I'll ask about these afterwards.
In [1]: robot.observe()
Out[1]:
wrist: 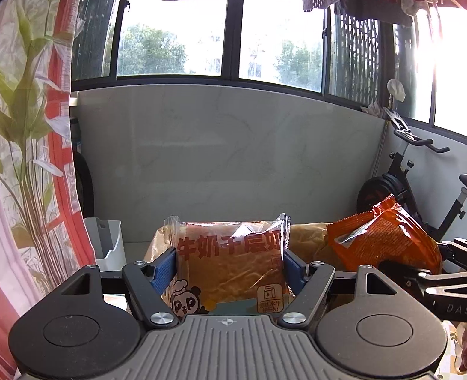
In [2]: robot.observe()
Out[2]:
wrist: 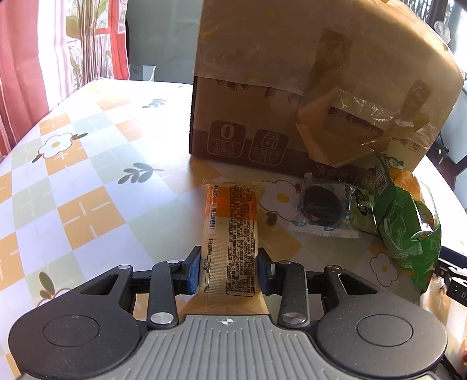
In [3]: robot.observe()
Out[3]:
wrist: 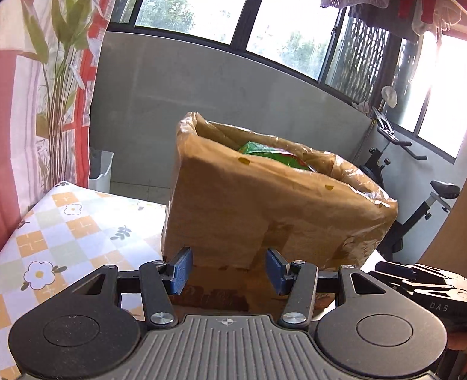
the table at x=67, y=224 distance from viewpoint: 0.33 meters
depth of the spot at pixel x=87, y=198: 0.41 meters
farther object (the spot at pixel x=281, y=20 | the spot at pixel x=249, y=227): The spot at pixel x=281, y=20
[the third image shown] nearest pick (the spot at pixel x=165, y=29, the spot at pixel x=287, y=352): The spot at pixel x=287, y=352
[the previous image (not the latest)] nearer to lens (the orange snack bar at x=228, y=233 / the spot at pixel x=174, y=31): The orange snack bar at x=228, y=233
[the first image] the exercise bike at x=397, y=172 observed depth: 1.27 meters
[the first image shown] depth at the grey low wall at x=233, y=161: 1.35 meters
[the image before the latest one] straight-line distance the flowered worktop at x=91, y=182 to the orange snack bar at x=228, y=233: 0.16 meters
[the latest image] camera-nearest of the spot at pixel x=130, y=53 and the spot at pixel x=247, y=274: The spot at pixel x=247, y=274
